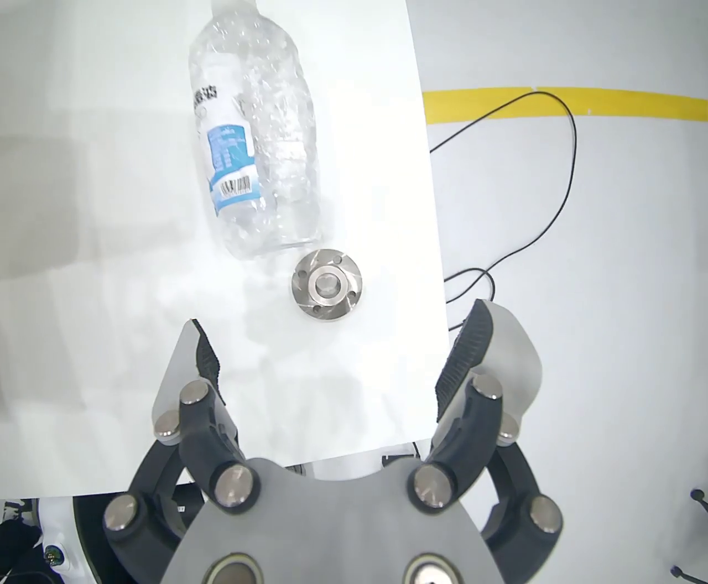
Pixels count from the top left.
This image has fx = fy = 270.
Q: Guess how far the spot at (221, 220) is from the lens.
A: Estimated at 17.7 centimetres.
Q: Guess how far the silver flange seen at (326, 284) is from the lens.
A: Estimated at 20.6 centimetres.
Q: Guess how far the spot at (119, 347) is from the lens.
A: Estimated at 21.6 centimetres.
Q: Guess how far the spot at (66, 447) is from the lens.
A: Estimated at 22.1 centimetres.
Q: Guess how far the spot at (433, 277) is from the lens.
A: Estimated at 22.9 centimetres.
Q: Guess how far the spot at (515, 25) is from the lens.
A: Estimated at 77.6 centimetres.
